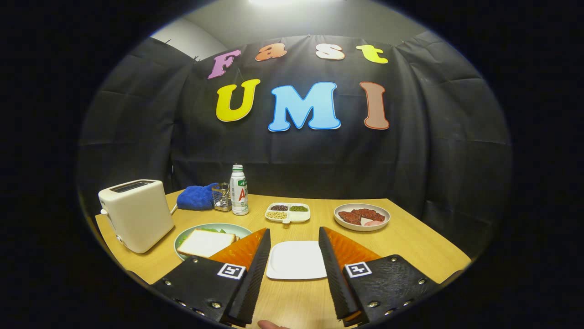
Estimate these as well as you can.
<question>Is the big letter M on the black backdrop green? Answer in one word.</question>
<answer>No</answer>
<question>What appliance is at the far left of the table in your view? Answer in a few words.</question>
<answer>A white toaster.</answer>
<question>Is the distance from the camera to the spot at pixel (193,177) smaller than the distance from the camera to the white plate at (296,260)? Answer yes or no.</question>
<answer>no</answer>
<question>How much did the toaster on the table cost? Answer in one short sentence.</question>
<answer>I can't tell what the toaster cost from the photo.</answer>
<question>In this picture, how far from the camera is the spot at pixel (345,107)? Give it in cm.</question>
<answer>65</answer>
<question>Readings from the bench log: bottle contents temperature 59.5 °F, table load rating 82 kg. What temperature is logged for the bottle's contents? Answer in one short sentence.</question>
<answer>The bottle's contents are logged at 59.5 °F.</answer>
